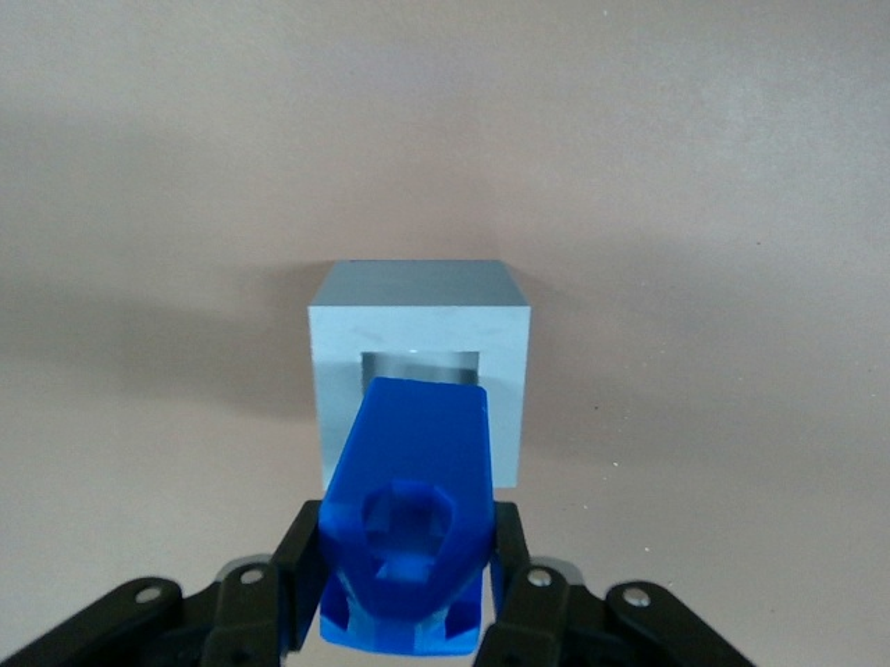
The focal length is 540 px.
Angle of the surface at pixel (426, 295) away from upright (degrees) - 1 degree
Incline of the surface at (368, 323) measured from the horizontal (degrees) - 0 degrees
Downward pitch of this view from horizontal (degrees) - 69 degrees
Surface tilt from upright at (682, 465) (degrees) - 90 degrees
